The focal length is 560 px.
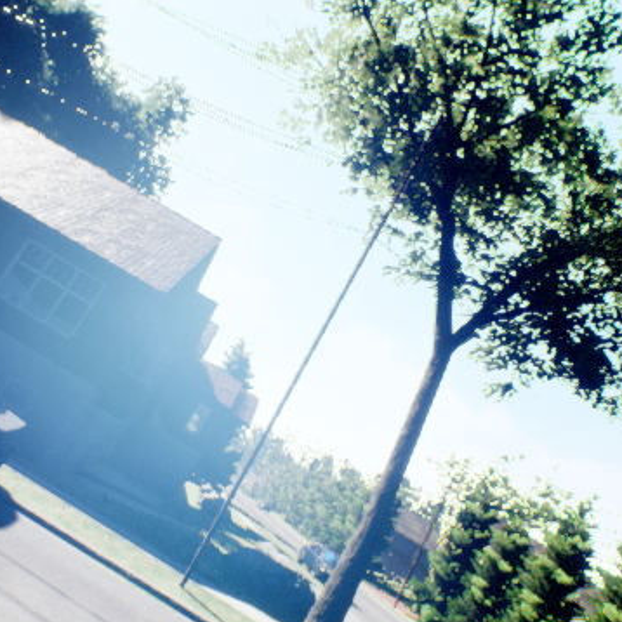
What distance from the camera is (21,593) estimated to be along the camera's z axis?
586 centimetres

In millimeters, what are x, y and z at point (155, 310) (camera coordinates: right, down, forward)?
(-5770, -28, 19611)

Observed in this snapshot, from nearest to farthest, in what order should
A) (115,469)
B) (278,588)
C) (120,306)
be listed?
(278,588)
(120,306)
(115,469)

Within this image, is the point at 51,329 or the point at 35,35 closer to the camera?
the point at 51,329

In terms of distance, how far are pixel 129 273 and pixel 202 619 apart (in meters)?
10.4

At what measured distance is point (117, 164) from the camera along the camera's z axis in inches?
1510

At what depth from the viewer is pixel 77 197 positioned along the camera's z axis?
1891 cm

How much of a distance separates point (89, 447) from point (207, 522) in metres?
7.96

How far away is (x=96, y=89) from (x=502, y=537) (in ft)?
142

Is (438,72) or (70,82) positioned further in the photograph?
(70,82)

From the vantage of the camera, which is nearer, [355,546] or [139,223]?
[355,546]

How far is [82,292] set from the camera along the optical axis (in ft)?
75.2

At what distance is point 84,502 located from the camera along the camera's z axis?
12044 mm

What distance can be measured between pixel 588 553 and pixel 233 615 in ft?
107

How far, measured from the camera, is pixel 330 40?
65.6 ft

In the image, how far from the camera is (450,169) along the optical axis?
17.2 metres

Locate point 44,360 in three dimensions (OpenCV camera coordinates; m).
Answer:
(-8.00, 1.48, 15.44)

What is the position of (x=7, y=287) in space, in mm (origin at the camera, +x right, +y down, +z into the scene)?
(-17888, -1391, 30100)

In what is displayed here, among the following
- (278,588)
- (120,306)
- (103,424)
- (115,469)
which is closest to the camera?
(278,588)

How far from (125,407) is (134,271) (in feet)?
16.7

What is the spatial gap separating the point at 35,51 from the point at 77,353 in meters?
33.2

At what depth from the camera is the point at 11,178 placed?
17381 mm

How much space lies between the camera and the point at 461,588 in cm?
4555
